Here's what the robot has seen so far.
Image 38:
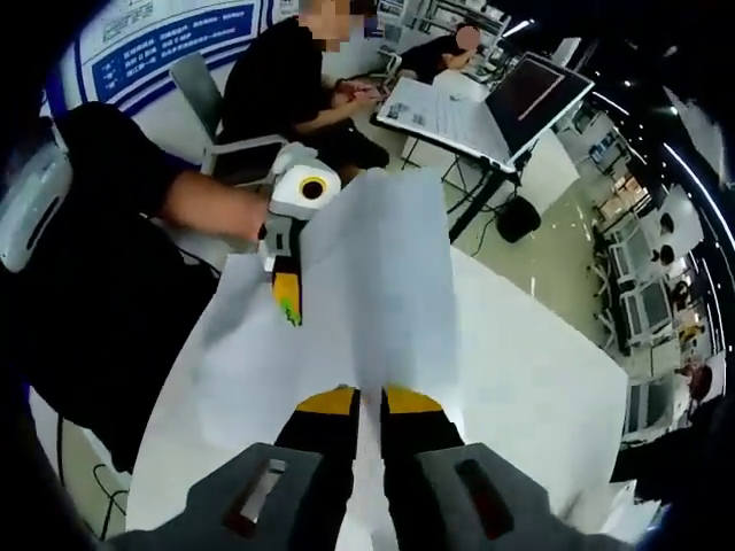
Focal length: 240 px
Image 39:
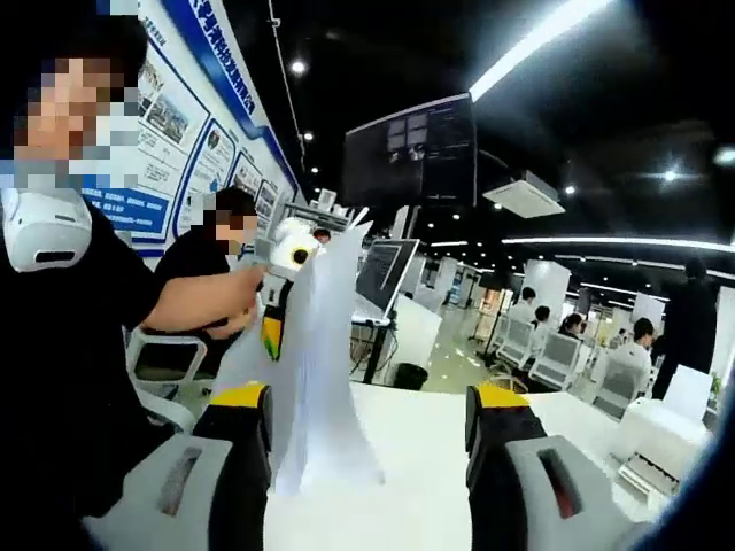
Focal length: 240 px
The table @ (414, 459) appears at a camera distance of 0.310 m.
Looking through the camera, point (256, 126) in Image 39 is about 2.205 m away.
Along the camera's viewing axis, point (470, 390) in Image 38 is 0.309 m out.
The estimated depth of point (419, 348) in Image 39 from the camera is 2.001 m.
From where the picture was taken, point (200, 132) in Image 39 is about 1.277 m away.
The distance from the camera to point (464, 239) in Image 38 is 1.590 m.
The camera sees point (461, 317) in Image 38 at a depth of 0.358 m.
